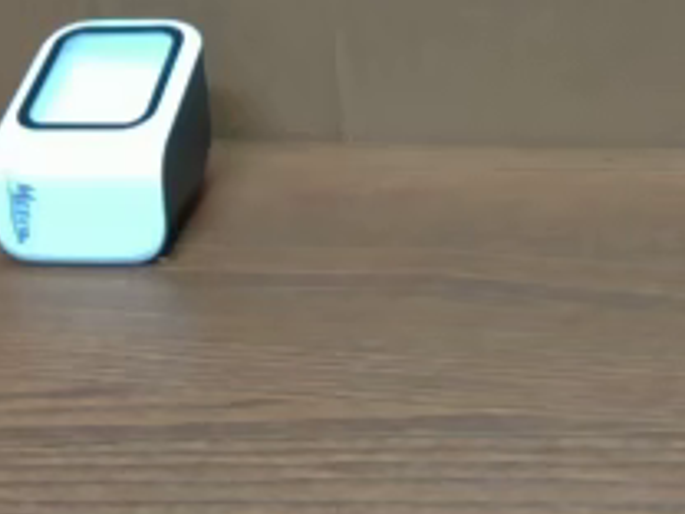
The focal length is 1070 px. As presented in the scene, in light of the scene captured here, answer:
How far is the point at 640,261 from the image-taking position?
503 millimetres

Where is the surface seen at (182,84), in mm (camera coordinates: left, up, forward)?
(80, 88, 545)

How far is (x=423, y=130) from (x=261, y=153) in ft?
0.323

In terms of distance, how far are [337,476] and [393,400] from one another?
1.88 inches

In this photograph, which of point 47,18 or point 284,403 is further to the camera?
point 47,18

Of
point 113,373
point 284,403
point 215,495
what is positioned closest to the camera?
point 215,495

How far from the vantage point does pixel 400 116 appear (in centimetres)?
64.3

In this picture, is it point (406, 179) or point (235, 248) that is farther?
point (406, 179)

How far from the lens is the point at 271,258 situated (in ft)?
1.759

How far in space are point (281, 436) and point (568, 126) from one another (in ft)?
0.973

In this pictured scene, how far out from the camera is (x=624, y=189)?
0.572m

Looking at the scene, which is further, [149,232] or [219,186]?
[219,186]

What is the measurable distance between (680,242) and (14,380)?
31.2 cm

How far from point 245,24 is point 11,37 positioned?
0.513 ft

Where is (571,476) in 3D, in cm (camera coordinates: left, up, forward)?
(-8.1, -7.7, 37.8)

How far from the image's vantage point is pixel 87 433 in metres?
0.424

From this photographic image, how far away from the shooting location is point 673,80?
0.589m

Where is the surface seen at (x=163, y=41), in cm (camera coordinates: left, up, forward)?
(9.4, 11.6, 57.3)

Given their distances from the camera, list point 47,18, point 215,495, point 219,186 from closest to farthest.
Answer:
1. point 215,495
2. point 219,186
3. point 47,18

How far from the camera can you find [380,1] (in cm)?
61.1

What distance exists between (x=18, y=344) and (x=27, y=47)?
269 millimetres

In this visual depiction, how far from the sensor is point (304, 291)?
504 millimetres

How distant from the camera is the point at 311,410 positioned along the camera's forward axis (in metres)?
0.424
